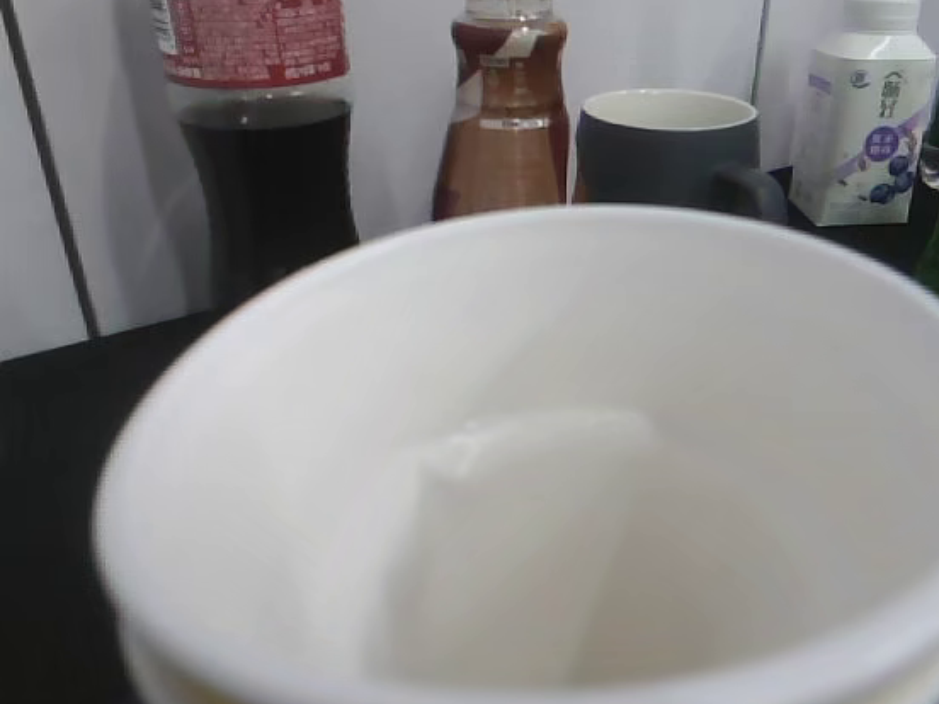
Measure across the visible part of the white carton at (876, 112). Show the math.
Physical size ≈ 6.2 cm
Endpoints: (804, 99), (926, 122)
Size in the image = sqrt((926 - 804)^2 + (122 - 99)^2) = 124 px
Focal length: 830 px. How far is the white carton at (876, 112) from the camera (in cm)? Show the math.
Distance from the camera = focal length * physical size / size in the image = 830 * 6.2 / 124 = 41.5 cm
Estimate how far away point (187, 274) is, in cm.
34.6
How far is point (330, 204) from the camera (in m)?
0.296
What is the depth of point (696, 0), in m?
0.451
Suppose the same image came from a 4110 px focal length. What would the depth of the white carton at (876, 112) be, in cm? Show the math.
Distance from the camera = focal length * physical size / size in the image = 4110 * 6.2 / 124 = 205.5 cm
